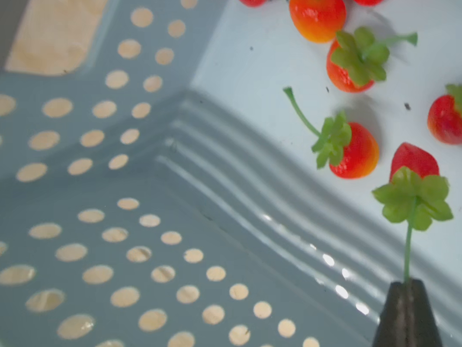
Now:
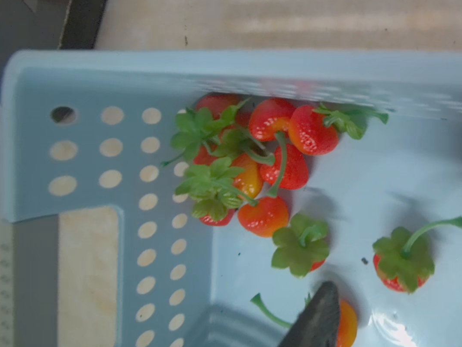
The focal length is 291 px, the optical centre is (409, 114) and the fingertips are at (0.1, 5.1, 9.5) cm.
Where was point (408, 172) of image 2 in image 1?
out of view
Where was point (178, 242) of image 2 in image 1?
out of view
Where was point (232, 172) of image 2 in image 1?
out of view
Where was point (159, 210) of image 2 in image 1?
out of view
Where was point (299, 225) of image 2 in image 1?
[363, 38]
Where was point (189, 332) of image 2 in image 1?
[159, 105]
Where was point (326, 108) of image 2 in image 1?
out of view
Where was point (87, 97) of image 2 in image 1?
out of view
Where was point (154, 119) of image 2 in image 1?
out of view
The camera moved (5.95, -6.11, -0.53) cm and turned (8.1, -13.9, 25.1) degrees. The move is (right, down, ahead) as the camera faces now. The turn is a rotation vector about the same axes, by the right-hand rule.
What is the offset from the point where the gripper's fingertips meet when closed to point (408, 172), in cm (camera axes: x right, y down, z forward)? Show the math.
In image 1: out of view, so can't triangulate
Estimated depth ≈ 14.0 cm
Right of the camera ≈ 0.0 cm
Down from the camera ≈ 2.6 cm
From the fingertips = (right, down, depth) - fingertips = (0.0, 2.6, 14.0) - (0.1, 5.1, 9.5) = (-0.1, -2.5, 4.5) cm
Would the fingertips close on that exact spot? no
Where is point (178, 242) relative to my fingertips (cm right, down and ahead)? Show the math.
In image 1: out of view, so can't triangulate
Estimated depth ≈ 17.1 cm
Right of the camera ≈ -13.6 cm
Down from the camera ≈ 7.0 cm
From the fingertips = (right, down, depth) - fingertips = (-13.6, 7.0, 17.1) - (0.1, 5.1, 9.5) = (-13.7, 1.9, 7.6) cm
Would the fingertips close on that exact spot? no
